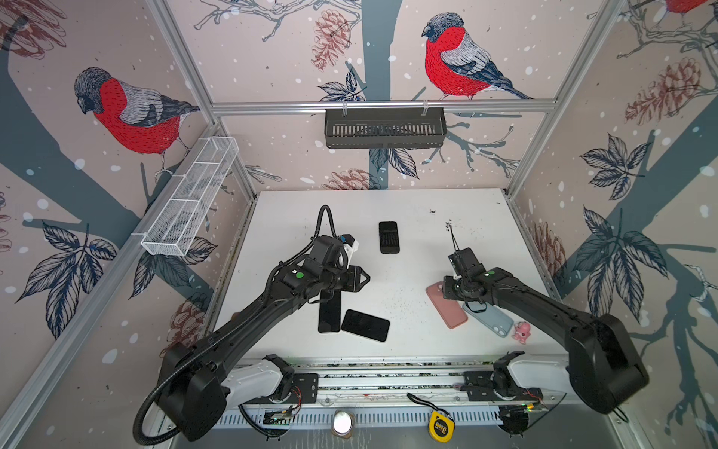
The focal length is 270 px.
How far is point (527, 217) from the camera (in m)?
1.162
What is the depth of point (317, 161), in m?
1.150
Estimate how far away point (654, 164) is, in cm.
61.5
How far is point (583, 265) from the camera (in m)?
0.846
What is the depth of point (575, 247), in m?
0.877
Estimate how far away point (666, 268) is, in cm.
60.1
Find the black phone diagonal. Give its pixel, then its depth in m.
(389, 243), 1.053 m
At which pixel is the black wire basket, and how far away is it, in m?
(346, 128), 0.956 m
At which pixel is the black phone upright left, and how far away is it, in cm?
(330, 315), 87.8 cm
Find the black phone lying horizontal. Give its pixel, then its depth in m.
(365, 328), 0.832 m
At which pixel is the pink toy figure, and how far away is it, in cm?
(521, 333), 81.5 cm
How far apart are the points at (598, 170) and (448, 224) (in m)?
0.502
